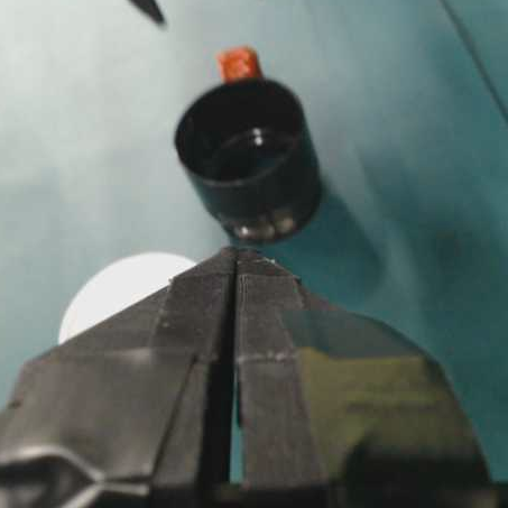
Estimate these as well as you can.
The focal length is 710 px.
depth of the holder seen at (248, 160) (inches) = 16.7
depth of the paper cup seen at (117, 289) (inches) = 13.3
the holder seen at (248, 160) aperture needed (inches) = 2.6
